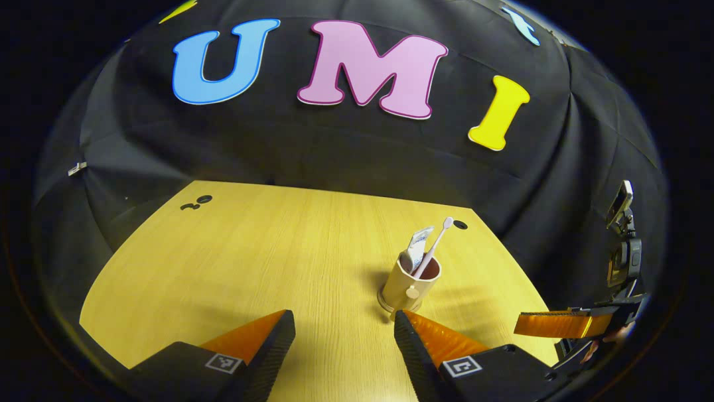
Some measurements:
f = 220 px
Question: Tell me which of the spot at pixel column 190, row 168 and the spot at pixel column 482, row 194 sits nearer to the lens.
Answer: Should be the spot at pixel column 190, row 168.

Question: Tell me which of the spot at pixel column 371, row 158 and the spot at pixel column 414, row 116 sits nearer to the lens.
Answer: Should be the spot at pixel column 414, row 116.

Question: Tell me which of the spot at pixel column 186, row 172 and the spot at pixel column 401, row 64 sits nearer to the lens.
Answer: Should be the spot at pixel column 401, row 64.

